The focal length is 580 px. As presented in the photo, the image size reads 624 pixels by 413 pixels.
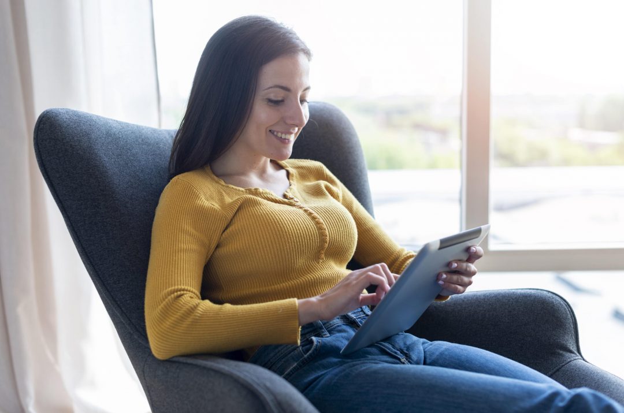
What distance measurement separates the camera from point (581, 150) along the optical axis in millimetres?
2221

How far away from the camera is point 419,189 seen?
89.3 inches

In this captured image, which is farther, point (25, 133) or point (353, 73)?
point (353, 73)

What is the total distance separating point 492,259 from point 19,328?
1521 mm

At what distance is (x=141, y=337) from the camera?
1.12m

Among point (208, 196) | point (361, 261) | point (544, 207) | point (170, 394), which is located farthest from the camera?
point (544, 207)

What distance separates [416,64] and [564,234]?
871 millimetres

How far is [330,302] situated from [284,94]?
1.62 feet

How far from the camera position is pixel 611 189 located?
90.3 inches

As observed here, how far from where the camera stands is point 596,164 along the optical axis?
223 cm

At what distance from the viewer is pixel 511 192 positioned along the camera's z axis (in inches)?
86.7

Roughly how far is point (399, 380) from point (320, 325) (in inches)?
8.4

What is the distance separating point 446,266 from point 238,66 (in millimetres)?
607

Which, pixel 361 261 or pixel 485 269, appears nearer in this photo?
pixel 361 261

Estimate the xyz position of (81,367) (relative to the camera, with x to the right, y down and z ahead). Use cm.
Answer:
(-70, 49, 177)

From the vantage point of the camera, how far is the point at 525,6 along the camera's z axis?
1956 millimetres

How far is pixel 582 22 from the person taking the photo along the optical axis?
199 cm

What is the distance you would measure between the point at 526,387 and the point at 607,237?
143 centimetres

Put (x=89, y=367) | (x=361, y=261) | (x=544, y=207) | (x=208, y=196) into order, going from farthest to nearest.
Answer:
(x=544, y=207) > (x=89, y=367) > (x=361, y=261) > (x=208, y=196)

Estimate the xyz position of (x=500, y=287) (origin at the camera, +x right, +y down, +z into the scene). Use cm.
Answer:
(69, 30, 215)

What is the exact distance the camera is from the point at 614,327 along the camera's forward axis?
219cm

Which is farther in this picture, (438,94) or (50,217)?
(438,94)

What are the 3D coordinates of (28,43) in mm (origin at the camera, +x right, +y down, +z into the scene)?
(-802, -461, 1649)
